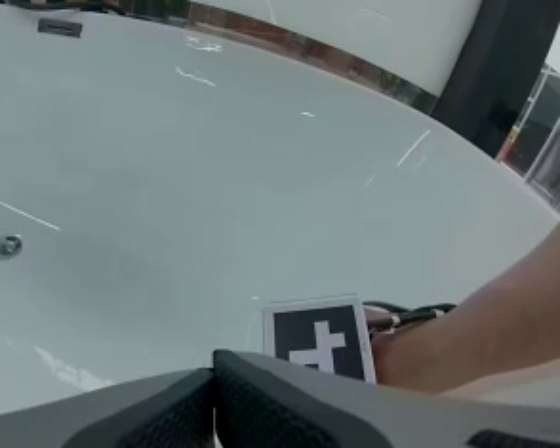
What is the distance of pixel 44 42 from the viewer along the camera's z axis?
0.38 m

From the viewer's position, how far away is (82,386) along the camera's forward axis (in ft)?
1.06

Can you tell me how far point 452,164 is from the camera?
1.704ft

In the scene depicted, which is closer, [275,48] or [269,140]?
[269,140]

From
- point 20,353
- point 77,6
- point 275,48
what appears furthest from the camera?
point 275,48

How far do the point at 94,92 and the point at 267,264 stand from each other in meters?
0.47

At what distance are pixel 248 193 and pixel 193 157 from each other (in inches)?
4.71

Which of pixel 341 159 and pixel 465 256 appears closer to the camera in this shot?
pixel 341 159

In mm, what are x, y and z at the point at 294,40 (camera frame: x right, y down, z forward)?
(44, -386, 556)

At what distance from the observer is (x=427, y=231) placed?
21.91 inches

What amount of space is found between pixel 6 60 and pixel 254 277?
2.297 ft

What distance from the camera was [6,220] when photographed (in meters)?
0.46

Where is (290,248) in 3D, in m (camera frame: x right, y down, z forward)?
(0.020, 0.047, 0.546)

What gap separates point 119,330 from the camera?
1.364 feet

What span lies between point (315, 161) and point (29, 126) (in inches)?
23.30

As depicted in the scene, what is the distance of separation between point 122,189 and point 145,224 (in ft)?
0.27

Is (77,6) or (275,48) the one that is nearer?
(77,6)

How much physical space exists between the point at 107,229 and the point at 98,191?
8.2cm

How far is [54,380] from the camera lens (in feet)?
1.00

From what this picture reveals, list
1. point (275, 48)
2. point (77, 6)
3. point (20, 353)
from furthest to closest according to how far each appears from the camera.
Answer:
point (275, 48), point (77, 6), point (20, 353)

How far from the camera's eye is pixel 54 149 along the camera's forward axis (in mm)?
464

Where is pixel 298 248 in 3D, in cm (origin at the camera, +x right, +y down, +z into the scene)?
(3.5, 4.7, 54.7)

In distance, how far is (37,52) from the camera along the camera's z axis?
382 millimetres
